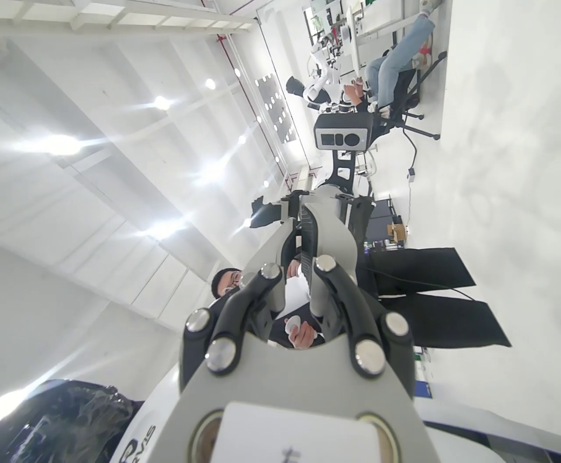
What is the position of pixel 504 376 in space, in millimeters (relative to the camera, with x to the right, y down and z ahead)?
(1599, 1235, 1498)

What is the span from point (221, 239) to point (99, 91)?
3.490 m

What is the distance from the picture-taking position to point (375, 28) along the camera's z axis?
218.7cm

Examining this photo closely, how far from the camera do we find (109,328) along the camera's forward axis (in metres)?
3.358

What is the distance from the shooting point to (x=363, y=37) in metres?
2.173

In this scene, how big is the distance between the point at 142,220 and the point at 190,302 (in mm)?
2098

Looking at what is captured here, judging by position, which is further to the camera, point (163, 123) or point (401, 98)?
point (163, 123)

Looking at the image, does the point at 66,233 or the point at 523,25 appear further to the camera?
the point at 66,233

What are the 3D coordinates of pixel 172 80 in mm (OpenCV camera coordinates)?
(-2696, -2958, 4231)

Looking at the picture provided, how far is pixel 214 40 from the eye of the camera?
5257mm

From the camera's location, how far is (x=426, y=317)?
67.6 centimetres

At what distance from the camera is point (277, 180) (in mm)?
7011

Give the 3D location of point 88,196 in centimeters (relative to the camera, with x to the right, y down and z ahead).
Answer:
(-338.0, -32.2, 315.9)

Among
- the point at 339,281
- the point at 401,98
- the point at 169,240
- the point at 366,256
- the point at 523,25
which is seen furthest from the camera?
the point at 169,240

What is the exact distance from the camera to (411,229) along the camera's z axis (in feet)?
12.351

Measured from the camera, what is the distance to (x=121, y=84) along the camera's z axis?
3519 millimetres

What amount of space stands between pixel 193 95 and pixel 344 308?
5902 millimetres

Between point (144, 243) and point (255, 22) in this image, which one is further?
point (255, 22)

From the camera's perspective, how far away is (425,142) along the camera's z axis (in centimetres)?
233.3

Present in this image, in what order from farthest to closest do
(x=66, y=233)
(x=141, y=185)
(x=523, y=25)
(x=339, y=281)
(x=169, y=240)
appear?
(x=169, y=240) > (x=141, y=185) > (x=66, y=233) > (x=523, y=25) > (x=339, y=281)

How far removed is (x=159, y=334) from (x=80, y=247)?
2.211 meters

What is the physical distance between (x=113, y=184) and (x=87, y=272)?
4.849 feet

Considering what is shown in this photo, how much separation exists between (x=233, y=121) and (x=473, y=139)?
6.176 meters
